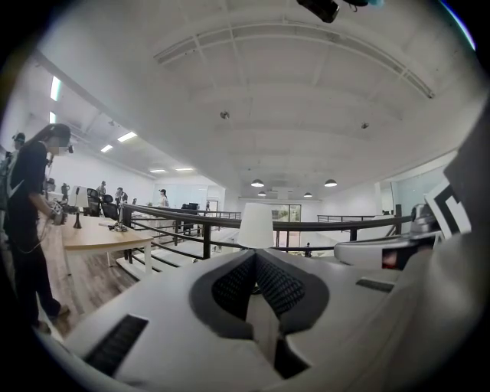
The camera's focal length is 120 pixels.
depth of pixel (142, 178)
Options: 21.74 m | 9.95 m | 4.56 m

4.56 m

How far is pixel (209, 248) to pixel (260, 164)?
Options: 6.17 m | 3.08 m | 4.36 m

4.36 m

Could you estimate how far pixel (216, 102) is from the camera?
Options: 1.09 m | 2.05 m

2.05 m

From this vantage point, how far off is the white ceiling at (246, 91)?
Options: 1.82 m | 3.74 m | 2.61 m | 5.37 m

1.82 m

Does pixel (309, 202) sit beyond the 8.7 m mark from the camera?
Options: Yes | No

No

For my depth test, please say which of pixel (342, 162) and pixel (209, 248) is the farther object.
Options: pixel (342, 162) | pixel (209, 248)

pixel (342, 162)

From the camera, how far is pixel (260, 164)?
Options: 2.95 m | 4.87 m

4.87 m

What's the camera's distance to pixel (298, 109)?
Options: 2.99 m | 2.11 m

2.11 m

